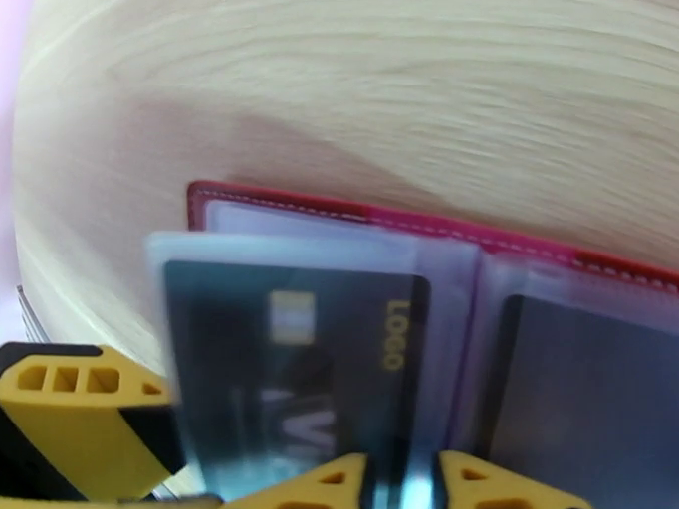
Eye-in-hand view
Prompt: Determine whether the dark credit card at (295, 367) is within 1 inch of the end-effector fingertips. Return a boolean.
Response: false

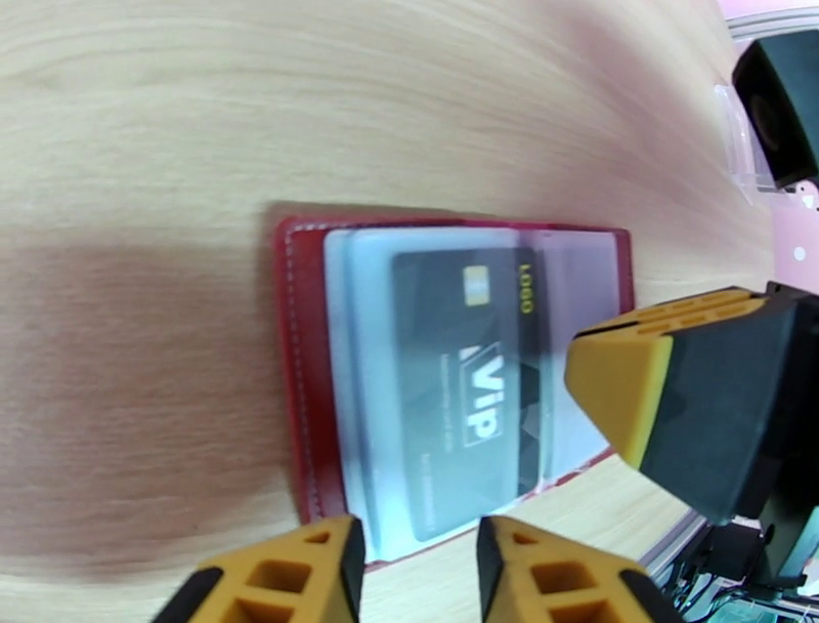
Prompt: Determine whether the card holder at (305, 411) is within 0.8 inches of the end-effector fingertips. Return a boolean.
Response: false

